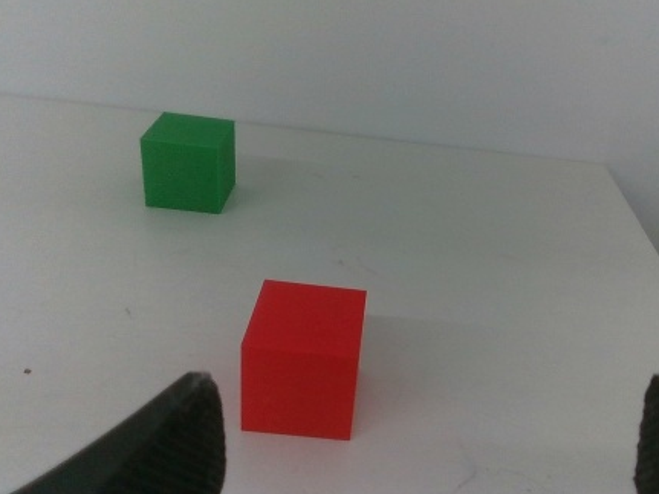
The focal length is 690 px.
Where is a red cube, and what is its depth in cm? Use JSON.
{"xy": [305, 360], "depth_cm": 29.8}
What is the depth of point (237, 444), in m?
0.312
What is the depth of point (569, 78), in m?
0.630
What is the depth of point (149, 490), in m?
0.085
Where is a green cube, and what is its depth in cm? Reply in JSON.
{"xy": [188, 159], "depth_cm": 47.2}
